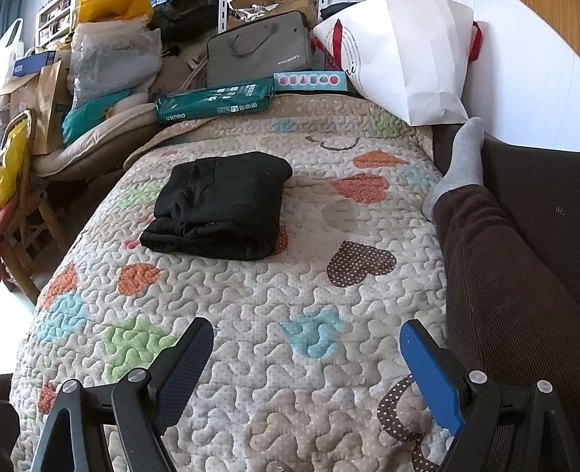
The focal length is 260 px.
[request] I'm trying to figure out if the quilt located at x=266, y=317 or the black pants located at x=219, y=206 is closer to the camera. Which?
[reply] quilt
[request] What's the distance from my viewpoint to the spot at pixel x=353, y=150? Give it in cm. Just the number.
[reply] 50.7
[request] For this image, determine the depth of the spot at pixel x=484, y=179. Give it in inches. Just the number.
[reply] 12.7
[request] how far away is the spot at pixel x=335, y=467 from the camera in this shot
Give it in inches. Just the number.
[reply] 5.0
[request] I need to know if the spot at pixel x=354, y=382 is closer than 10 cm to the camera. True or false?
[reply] False.
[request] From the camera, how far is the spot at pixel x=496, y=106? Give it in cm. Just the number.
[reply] 41.7
